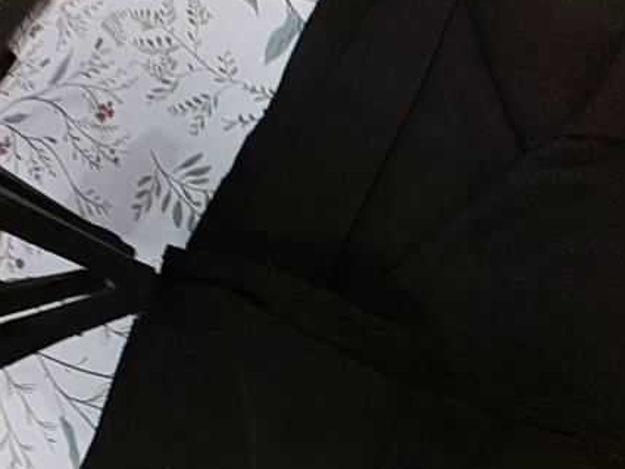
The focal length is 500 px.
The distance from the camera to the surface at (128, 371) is 7.7 in.
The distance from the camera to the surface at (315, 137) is 8.4 in.
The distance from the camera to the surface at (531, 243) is 6.9 in.
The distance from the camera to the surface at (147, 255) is 9.3 in.
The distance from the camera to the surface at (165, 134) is 10.1 in.
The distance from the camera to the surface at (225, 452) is 6.9 in.
